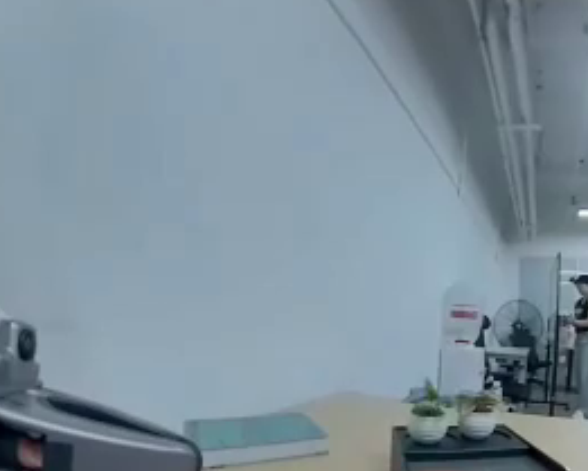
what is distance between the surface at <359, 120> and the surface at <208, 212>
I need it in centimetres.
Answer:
approximately 86 centimetres
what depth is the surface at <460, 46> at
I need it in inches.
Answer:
approximately 104 inches
